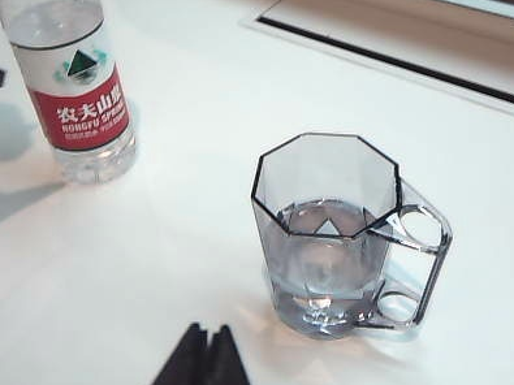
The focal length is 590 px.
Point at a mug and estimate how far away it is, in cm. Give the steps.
Position in the image: (333, 203)
Opposite edges: (341, 134), (364, 326)
Apparent size = √((364 − 341)² + (326 − 134)²) = 193 px
Real size ≈ 11.5 cm
Depth = focal length × real size ÷ apparent size = 590 × 11.5 ÷ 193 = 35.2 cm
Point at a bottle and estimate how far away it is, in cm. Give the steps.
Position in the image: (50, 12)
Opposite edges: (9, 39), (101, 8)
Apparent size = √((101 − 9)² + (39 − 8)²) = 97 px
Real size ≈ 6.1 cm
Depth = focal length × real size ÷ apparent size = 590 × 6.1 ÷ 97 = 37.1 cm
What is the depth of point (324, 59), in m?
0.590
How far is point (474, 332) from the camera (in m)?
0.356
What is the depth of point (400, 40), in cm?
60.9
